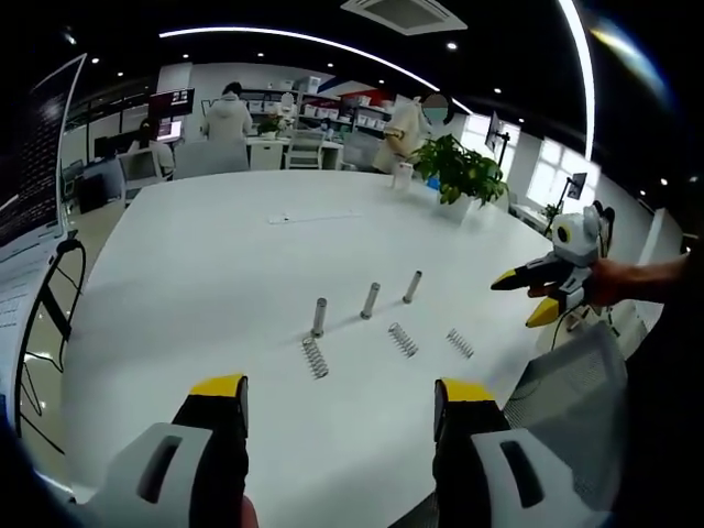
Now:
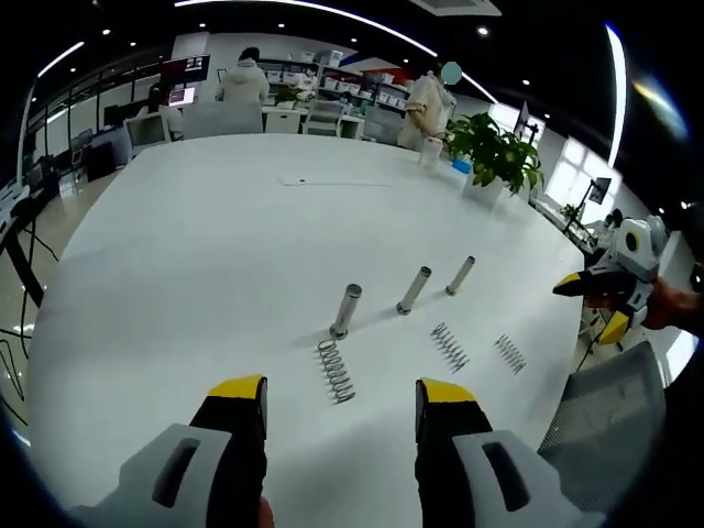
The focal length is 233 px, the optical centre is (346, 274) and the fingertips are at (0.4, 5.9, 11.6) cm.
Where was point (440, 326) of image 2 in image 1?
[394, 325]
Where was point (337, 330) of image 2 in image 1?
[315, 331]
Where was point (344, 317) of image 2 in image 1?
[318, 322]
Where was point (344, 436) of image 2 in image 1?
[322, 400]
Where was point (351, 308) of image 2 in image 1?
[322, 316]
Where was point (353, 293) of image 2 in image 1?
[323, 304]
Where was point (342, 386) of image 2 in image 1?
[319, 368]
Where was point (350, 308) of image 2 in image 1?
[321, 316]
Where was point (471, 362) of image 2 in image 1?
[420, 350]
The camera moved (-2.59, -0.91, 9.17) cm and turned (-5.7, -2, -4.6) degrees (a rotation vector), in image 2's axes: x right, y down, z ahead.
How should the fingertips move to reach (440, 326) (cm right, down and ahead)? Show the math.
In image 1: (394, 325)
Lens distortion: too large to triangulate
Depth ≈ 23.9 cm
Right of the camera ≈ 10.5 cm
Down from the camera ≈ 5.7 cm
From the fingertips = (right, down, depth) - fingertips = (10.5, 5.7, 23.9) - (0.4, 5.9, 11.6) = (10.1, -0.2, 12.3) cm
Between the fingers? no
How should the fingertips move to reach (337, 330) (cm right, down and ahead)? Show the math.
In image 1: (315, 331)
Lens distortion: small
With the camera's turn undone = (315, 331) rotated by (5.7, 2, 4.6) degrees = (320, 305)
Disparity in y = 305 - 330 = -25 px
Pixels from centre = 305 - 274 = 31 px
Depth = (focal length × move down - pixels from centre × move ahead) / disparity = (233 × (-0.91) - 31 × 9.17) / (-25) = (-212.03 - 284.27) / (-25) = -496.3 / (-25) = 19.9 cm
Right of the camera = (x - centre x) × depth / focal length = (337 - 346) × 19.9 / 233 = -0.8 cm
Down from the camera = (y - centre y) × depth / focal length = (330 - 274) × 19.9 / 233 = 4.8 cm
From the fingertips = (right, down, depth) - fingertips = (-0.8, 4.8, 19.9) - (0.4, 5.9, 11.6) = (-1.2, -1.1, 8.3) cm
Between the fingers? no
